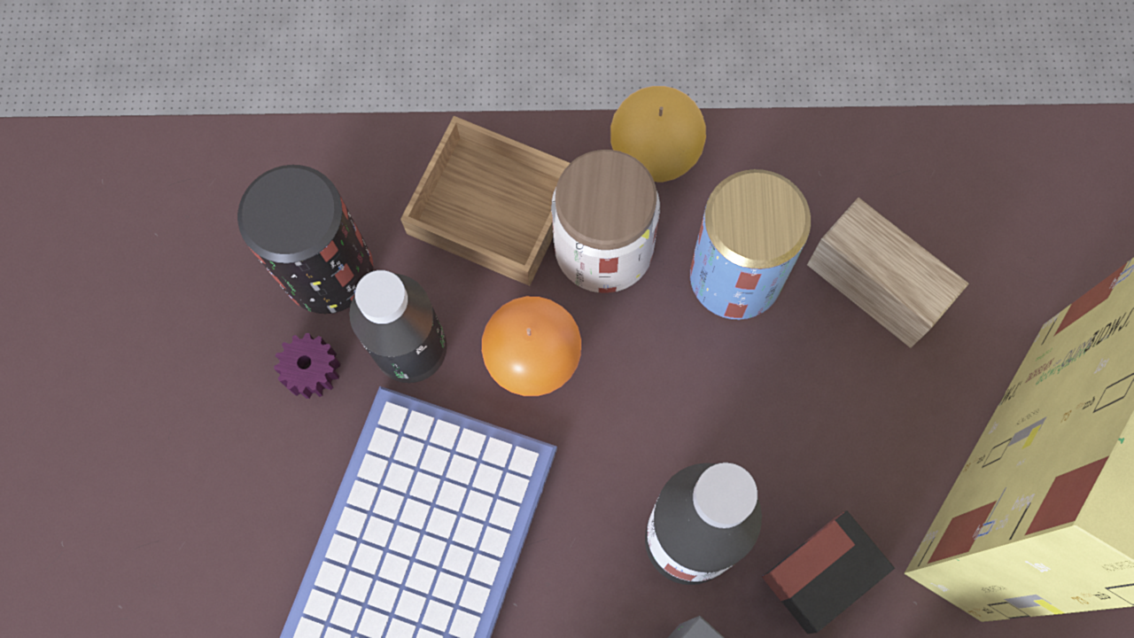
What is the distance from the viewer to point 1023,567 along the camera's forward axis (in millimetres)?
620

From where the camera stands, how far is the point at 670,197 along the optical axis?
0.88m

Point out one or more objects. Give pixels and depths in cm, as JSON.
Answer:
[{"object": "bottle", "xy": [703, 522], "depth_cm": 60.7}]

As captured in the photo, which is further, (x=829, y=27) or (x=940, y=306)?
(x=829, y=27)

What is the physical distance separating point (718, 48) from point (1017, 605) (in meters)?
1.37

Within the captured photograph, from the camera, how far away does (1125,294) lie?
26.40 inches

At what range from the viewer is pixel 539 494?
806 mm

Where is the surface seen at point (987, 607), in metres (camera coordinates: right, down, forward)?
(0.262, 0.180, 0.745)

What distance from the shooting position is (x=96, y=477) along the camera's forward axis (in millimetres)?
828

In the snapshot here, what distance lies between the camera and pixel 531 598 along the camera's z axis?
0.80 m

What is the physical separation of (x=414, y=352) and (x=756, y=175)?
24.5 centimetres

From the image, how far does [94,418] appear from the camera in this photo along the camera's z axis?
0.84m

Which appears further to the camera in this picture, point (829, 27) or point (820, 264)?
point (829, 27)

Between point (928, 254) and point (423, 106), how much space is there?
4.065 feet

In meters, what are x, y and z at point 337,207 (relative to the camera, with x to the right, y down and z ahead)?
(-0.144, -0.070, 0.751)

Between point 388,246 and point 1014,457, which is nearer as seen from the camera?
point 1014,457

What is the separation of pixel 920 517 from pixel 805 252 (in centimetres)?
20.2

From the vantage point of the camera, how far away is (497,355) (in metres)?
0.79
